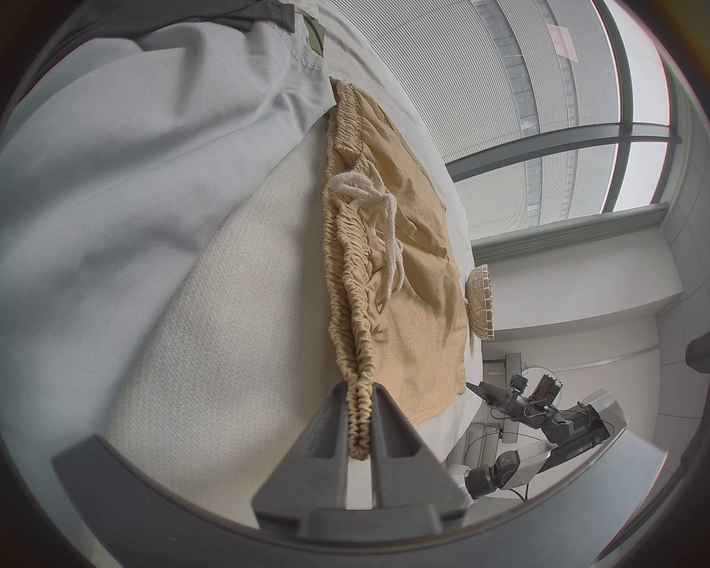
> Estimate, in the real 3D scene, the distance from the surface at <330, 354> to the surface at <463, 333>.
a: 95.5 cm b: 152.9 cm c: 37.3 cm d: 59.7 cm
c: 37.3 cm
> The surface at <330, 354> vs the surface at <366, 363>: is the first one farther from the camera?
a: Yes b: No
a: Yes
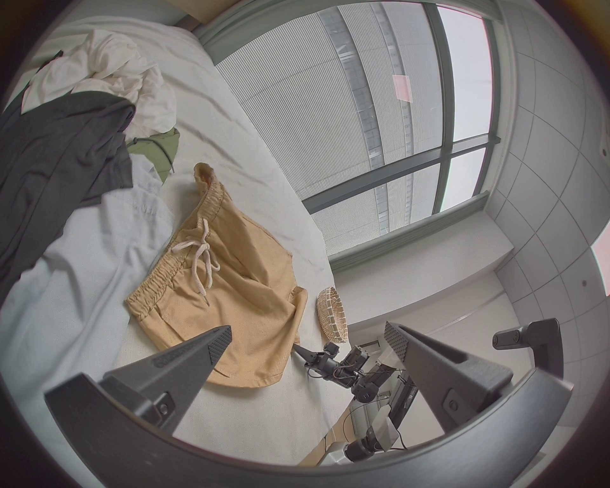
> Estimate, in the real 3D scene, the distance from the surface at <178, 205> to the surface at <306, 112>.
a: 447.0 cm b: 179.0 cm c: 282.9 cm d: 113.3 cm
d: 113.3 cm
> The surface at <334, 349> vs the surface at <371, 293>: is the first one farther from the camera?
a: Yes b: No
b: No
